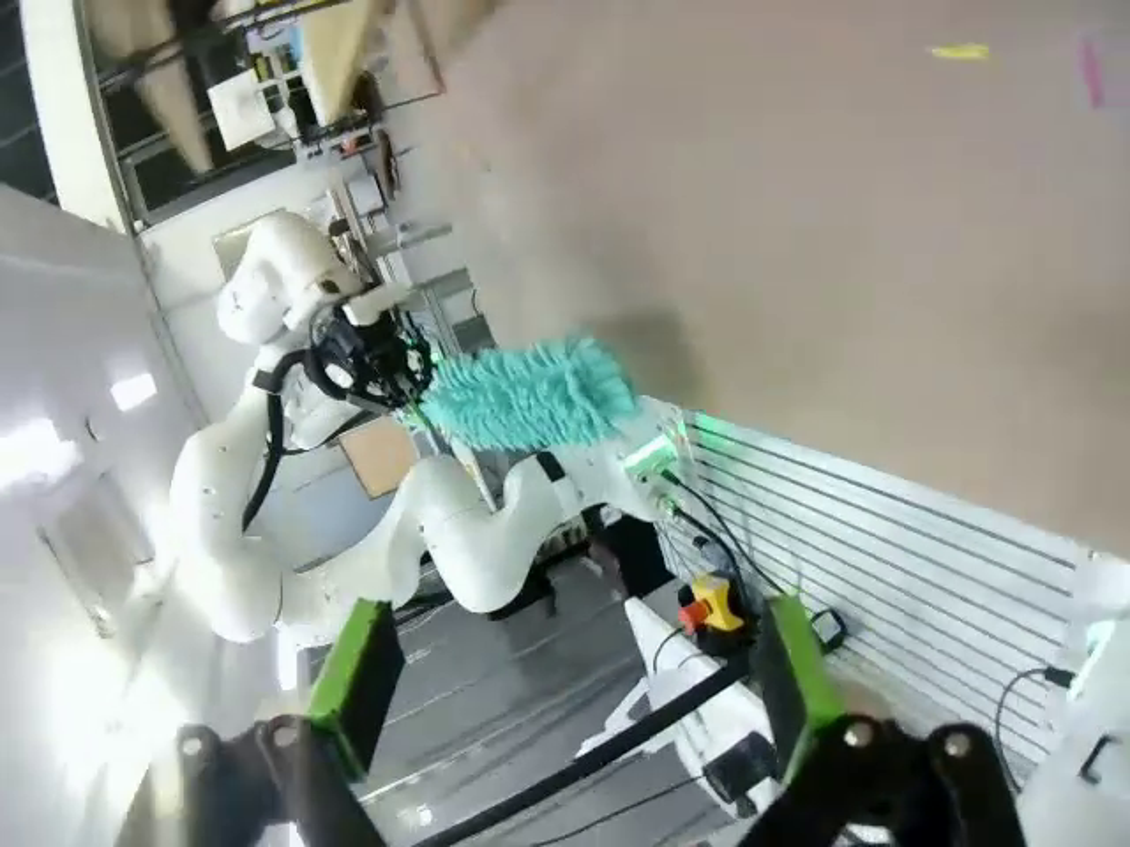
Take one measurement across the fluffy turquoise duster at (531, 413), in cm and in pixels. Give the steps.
Actual span ≈ 9.1 cm
Opposite edges: (523, 352), (536, 448)
Span in the image = sqrt((536 - 523)^2 + (448 - 352)^2) = 97 px
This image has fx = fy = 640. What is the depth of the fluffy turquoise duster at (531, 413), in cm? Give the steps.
Distance = focal length * actual span / span in the image = 640 * 9.1 / 97 = 60.0 cm
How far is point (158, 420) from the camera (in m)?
4.343
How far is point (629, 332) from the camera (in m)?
0.623
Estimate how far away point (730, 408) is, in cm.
51.3
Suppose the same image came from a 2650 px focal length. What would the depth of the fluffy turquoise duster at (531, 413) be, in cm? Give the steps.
Distance = focal length * actual span / span in the image = 2650 * 9.1 / 97 = 248.6 cm
